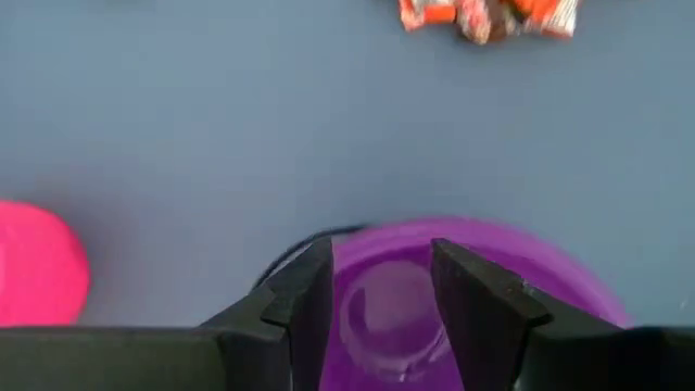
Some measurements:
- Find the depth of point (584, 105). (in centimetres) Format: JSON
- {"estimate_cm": 26}
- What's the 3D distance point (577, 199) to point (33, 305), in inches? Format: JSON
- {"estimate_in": 14}
